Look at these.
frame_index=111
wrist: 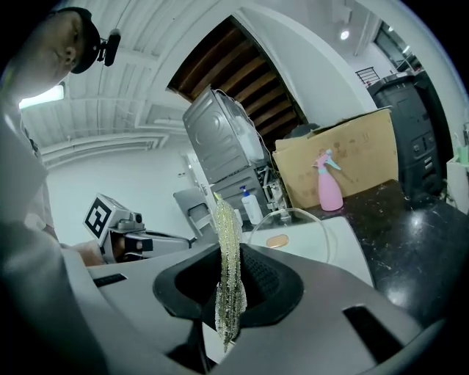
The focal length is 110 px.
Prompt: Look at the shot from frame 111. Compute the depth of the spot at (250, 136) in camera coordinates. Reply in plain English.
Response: That's 863 millimeters.

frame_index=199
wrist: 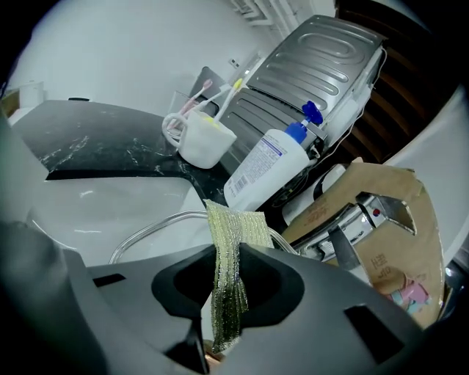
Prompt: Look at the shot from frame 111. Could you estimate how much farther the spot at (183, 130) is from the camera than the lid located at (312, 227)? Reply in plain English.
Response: 1832 millimeters, approximately.

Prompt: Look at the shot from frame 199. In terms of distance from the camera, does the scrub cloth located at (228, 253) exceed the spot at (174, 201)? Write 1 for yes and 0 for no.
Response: 0

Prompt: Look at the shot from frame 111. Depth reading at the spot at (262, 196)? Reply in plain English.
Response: It's 828 millimeters away.

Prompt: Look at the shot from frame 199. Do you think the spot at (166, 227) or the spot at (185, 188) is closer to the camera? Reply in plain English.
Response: That would be the spot at (166, 227).

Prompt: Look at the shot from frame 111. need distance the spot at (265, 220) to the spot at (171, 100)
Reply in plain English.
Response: Somewhere around 2053 millimeters.

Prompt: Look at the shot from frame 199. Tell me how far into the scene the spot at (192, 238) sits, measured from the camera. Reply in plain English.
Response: Close to 142 millimeters.

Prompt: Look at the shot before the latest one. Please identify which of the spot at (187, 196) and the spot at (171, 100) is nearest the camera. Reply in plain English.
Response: The spot at (171, 100), by the look of it.

